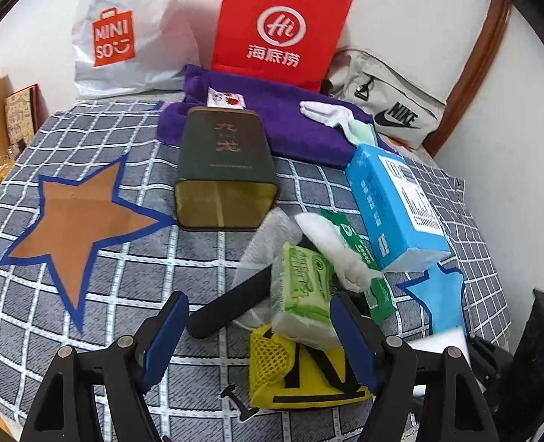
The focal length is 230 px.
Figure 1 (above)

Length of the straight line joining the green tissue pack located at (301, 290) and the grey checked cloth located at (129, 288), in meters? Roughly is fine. roughly 0.13 m
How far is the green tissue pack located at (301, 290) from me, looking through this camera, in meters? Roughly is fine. roughly 0.14 m
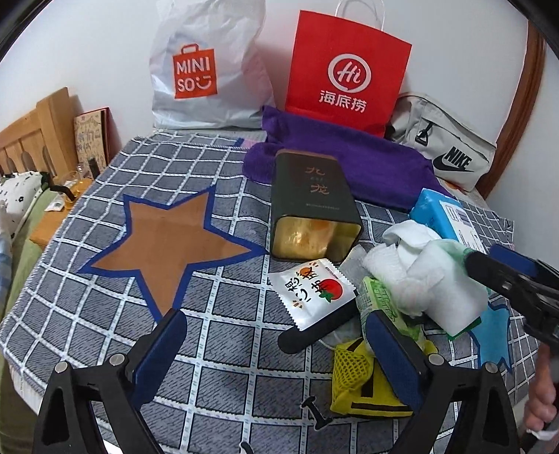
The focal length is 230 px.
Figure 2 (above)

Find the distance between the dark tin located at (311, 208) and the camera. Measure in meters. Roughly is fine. roughly 0.19 m
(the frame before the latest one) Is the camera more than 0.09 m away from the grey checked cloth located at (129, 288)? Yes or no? yes
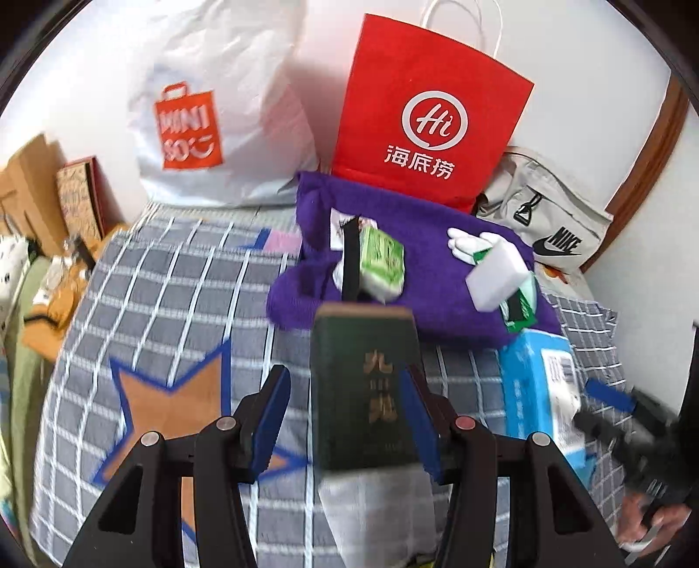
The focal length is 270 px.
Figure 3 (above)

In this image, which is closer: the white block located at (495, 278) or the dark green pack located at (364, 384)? the dark green pack
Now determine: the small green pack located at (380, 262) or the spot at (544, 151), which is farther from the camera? the spot at (544, 151)
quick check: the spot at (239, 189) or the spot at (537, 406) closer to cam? the spot at (537, 406)
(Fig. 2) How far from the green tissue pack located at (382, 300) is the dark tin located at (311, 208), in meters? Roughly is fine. roughly 0.10 m
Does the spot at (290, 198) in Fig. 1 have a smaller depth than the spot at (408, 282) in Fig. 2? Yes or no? no
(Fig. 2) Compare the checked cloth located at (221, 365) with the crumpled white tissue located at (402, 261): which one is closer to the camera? the checked cloth
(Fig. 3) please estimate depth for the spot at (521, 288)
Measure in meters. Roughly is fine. roughly 0.32 m
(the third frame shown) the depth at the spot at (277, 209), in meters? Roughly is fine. roughly 0.33 m
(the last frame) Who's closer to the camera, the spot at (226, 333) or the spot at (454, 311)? the spot at (226, 333)
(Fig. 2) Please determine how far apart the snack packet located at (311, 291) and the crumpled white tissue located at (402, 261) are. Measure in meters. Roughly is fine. roughly 0.08 m
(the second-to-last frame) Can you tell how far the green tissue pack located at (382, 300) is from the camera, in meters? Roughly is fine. roughly 0.16 m
